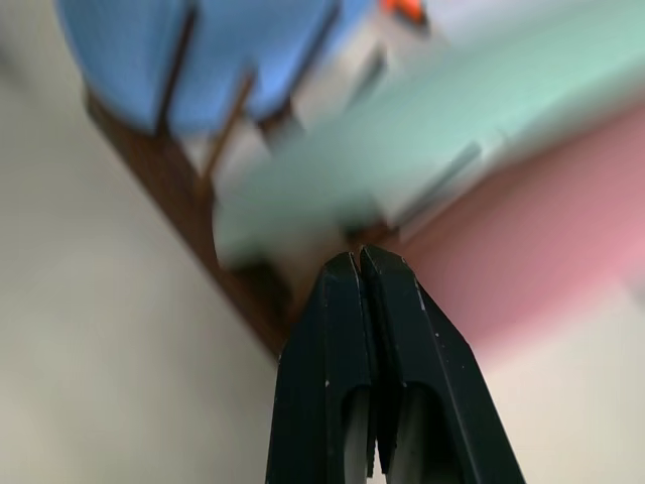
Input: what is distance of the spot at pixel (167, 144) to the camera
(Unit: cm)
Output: Around 21.6 cm.
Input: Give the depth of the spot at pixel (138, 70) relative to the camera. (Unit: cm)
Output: The camera is 17.1 cm from the spot at pixel (138, 70).
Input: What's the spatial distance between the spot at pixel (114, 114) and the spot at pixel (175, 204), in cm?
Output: 5.8 cm
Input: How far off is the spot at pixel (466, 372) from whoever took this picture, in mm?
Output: It's about 61 mm away.
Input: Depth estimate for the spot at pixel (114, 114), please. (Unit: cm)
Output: Roughly 20.5 cm.
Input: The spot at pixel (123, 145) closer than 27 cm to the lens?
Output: Yep
